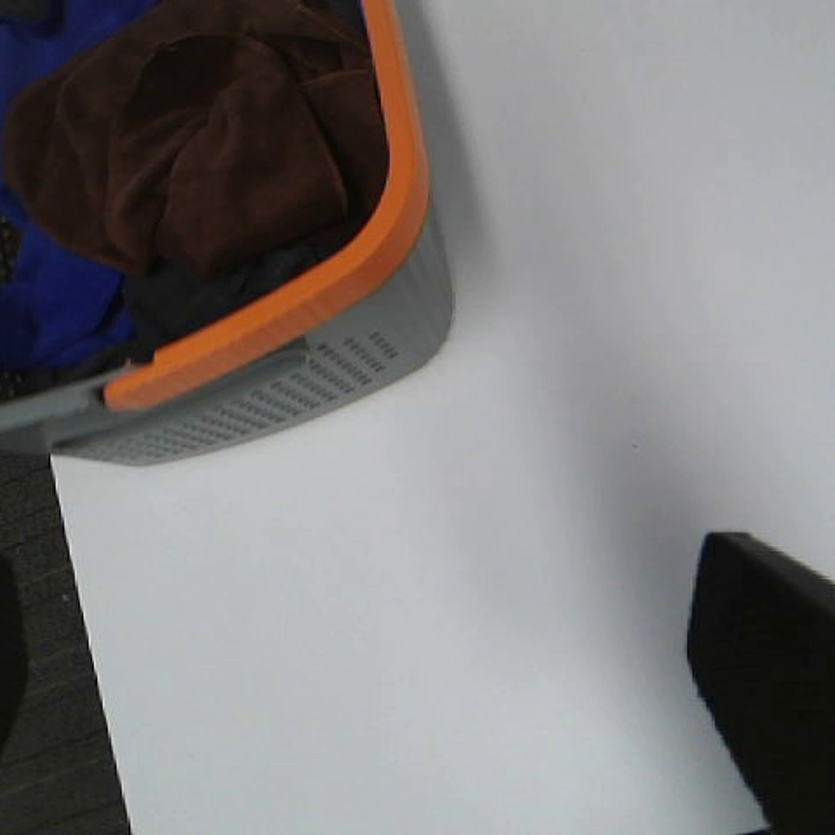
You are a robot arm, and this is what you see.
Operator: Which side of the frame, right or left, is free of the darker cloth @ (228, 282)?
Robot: right
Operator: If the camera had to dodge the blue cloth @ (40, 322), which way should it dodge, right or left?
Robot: right
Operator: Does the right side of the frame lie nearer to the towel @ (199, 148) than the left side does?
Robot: no
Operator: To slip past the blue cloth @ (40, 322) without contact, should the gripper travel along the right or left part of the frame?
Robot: right
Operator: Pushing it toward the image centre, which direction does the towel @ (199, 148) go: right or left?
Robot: right
